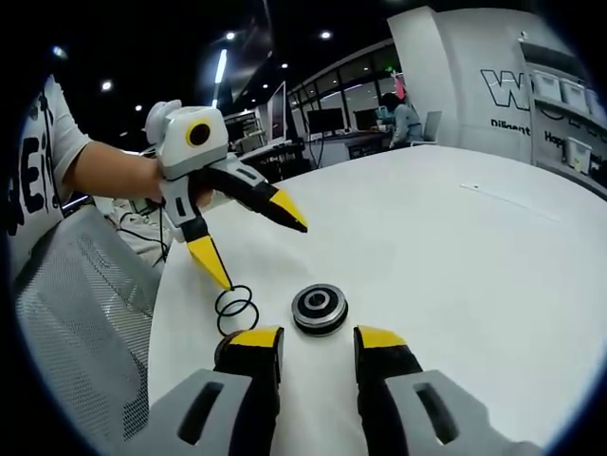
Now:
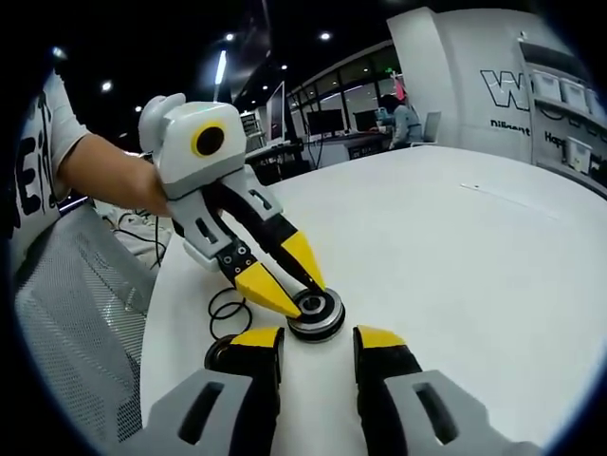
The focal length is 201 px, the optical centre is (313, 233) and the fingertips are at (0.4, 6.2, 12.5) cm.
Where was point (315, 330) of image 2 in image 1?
[320, 324]
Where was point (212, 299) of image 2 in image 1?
[219, 297]
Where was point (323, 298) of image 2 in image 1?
[328, 294]
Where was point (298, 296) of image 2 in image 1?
[304, 292]
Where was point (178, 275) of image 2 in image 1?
[184, 273]
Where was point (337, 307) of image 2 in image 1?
[340, 303]
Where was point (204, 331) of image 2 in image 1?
[212, 328]
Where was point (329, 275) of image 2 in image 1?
[333, 273]
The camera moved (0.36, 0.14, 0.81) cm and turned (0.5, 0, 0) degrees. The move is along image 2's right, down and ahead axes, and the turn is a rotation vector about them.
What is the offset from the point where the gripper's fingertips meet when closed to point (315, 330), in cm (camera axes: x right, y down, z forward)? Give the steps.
Same point in image 1: (320, 324)
Lens distortion: small
With the camera's turn undone = (320, 324) rotated by (-0.5, 0, 0) degrees = (320, 326)
Disparity in x = 320 - 315 = 5 px, too small to triangulate
Depth ≈ 12.1 cm
Right of the camera ≈ 0.2 cm
Down from the camera ≈ 6.4 cm
From the fingertips = (right, down, depth) - fingertips = (0.2, 6.4, 12.1) - (0.4, 6.2, 12.5) = (-0.2, 0.2, -0.4) cm
Between the fingers? yes
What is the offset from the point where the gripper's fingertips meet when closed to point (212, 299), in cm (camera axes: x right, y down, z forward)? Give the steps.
Same point in image 1: (219, 297)
Lens distortion: too large to triangulate
Depth ≈ 18.5 cm
Right of the camera ≈ -10.6 cm
Down from the camera ≈ 7.0 cm
From the fingertips = (right, down, depth) - fingertips = (-10.6, 7.0, 18.5) - (0.4, 6.2, 12.5) = (-11.0, 0.8, 6.0) cm
Between the fingers? no
